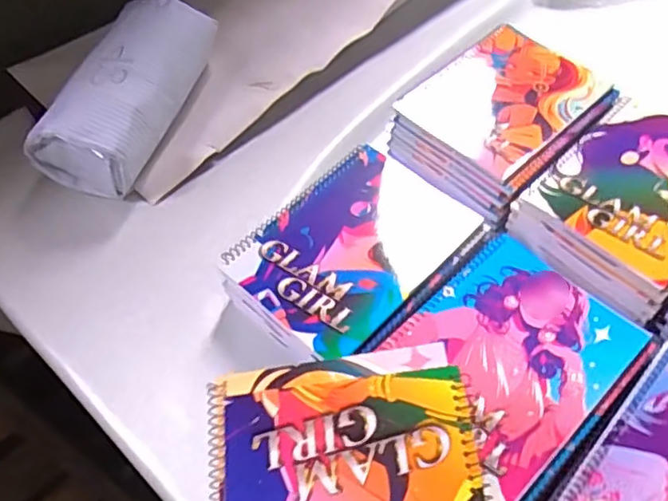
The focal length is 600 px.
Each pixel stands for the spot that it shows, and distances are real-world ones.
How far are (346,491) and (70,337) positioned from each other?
334mm

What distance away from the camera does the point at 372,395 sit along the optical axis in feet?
1.175

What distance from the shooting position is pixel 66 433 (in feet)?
3.225

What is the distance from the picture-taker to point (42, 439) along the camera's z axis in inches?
37.74

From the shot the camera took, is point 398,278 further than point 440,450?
Yes

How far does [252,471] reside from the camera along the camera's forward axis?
348 mm

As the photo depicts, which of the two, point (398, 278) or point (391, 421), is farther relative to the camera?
point (398, 278)

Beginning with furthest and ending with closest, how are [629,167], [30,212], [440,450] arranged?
1. [30,212]
2. [629,167]
3. [440,450]

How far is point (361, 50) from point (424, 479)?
55.6cm

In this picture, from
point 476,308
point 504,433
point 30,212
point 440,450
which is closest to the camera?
point 440,450

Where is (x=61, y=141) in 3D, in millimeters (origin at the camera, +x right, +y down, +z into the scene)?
(-265, -106, 586)

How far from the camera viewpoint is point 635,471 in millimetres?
414

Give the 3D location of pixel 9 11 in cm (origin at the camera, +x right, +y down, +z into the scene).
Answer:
(-39.9, -29.4, 74.2)

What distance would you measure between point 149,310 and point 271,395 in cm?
24.7

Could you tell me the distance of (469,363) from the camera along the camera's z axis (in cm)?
46.4

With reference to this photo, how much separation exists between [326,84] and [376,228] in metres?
0.250

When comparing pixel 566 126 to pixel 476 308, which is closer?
pixel 476 308

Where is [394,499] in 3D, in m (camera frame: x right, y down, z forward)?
(0.034, 0.138, 0.329)

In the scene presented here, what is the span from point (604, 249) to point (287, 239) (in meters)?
0.281

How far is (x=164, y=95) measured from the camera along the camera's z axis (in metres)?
0.651

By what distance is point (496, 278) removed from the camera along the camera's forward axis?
1.659 ft

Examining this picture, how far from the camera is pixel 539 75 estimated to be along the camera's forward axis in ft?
2.115

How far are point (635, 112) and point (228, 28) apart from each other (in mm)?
492
